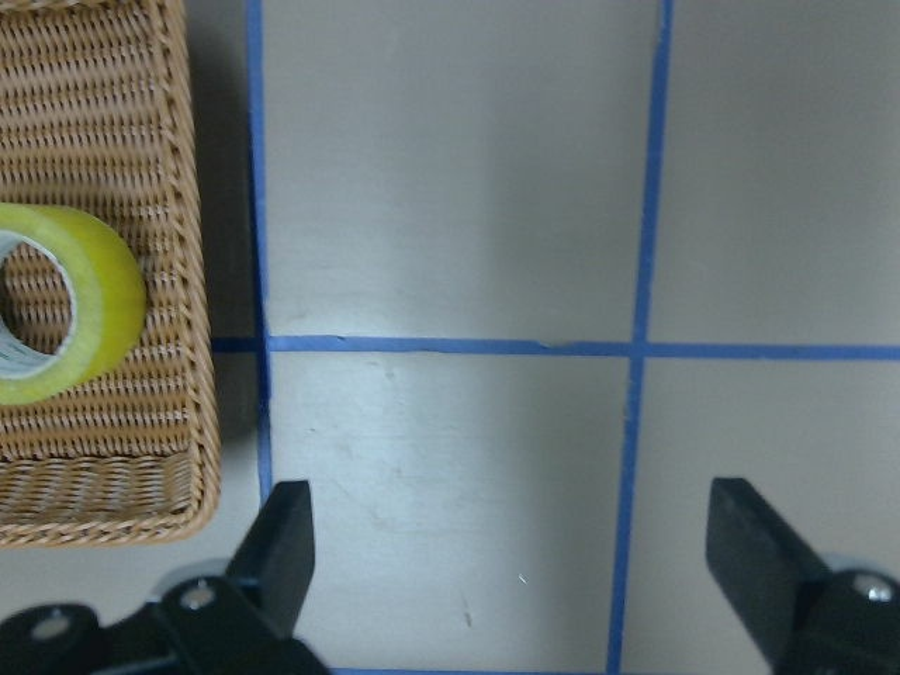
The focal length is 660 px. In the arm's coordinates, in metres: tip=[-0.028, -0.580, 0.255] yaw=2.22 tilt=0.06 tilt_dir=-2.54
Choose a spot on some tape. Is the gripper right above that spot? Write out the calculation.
Tape: at (99, 267)
Where the gripper would land: (488, 337)
Gap right in the picture ≈ -0.210 m
Gap up in the picture ≈ 0.049 m
Picture right, in the arm's axes = (cos(yaw), sin(yaw)) = (cos(2.22), sin(2.22)) = (-0.605, 0.797)
Picture up, in the arm's axes = (-sin(yaw), cos(yaw)) = (-0.797, -0.605)
Move = gap right × picture right + gap up × picture up = -0.210 × (-0.605, 0.797) + 0.049 × (-0.797, -0.605) = (0.088, -0.197) m
Target = tip + move = (-0.028, -0.580) + (0.088, -0.197) = (0.060, -0.777) m
Distance to move = √(0.088² + (-0.197)²) = 0.216 m
Lined up (within 0.02 m)? 0.216 ≥ 0.02, so no
